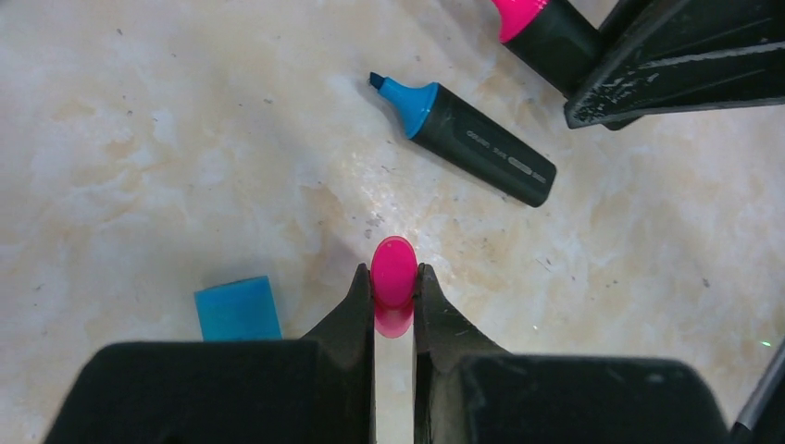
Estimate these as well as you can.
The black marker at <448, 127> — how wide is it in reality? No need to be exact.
1 inch
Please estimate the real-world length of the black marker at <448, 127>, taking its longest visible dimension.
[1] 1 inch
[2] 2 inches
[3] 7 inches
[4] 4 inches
[4] 4 inches
